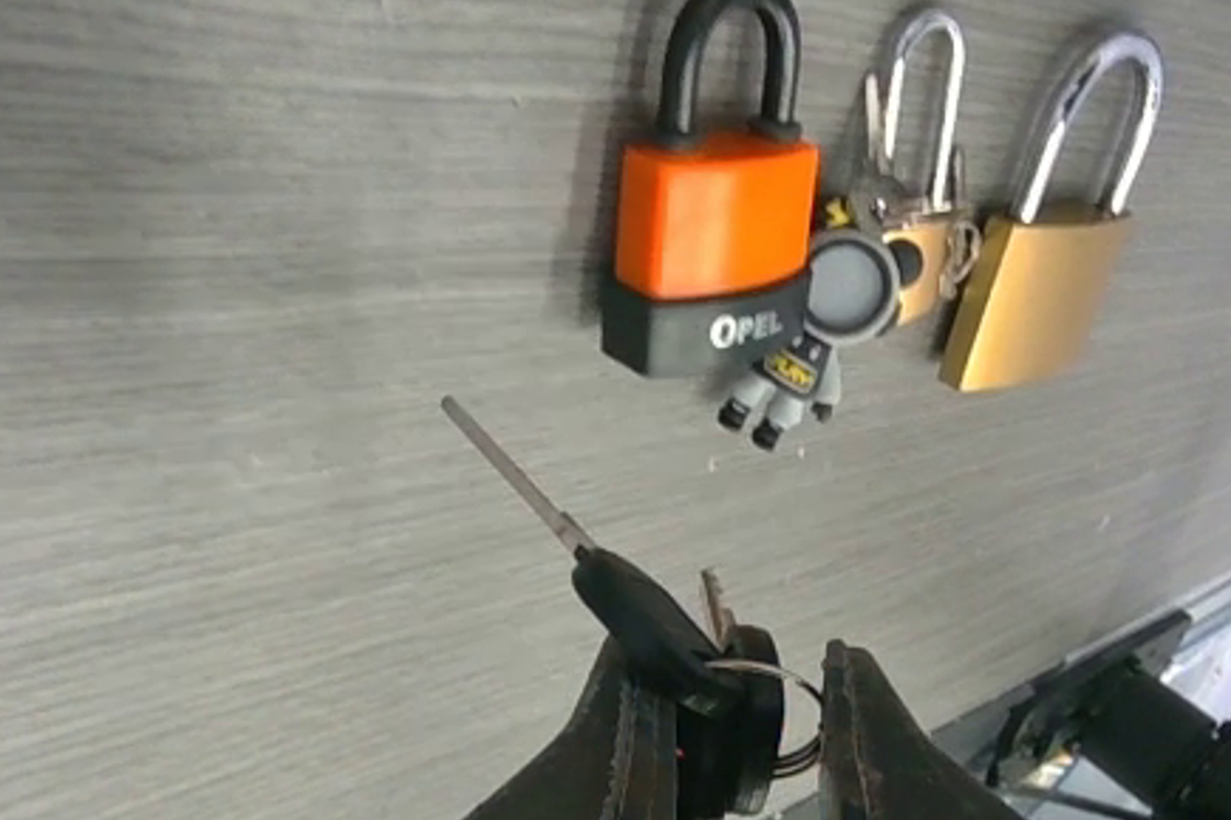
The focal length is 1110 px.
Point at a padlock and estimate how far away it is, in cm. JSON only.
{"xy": [1048, 255], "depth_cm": 30.8}
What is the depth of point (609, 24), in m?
0.19
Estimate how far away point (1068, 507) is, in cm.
47.0
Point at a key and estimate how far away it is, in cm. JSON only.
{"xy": [657, 637], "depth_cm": 12.6}
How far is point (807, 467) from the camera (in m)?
0.31
